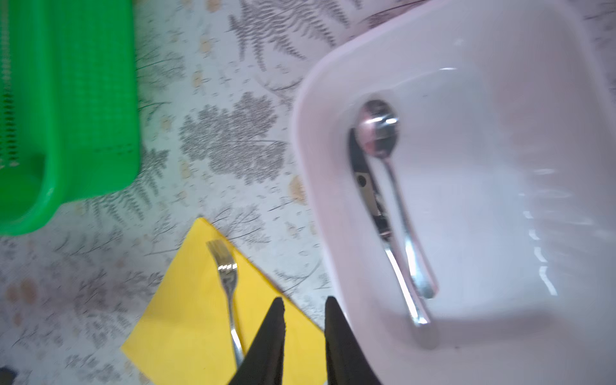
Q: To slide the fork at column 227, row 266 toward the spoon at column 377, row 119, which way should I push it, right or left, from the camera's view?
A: Right
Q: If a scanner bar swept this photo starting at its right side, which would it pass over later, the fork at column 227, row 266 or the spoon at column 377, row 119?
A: The fork
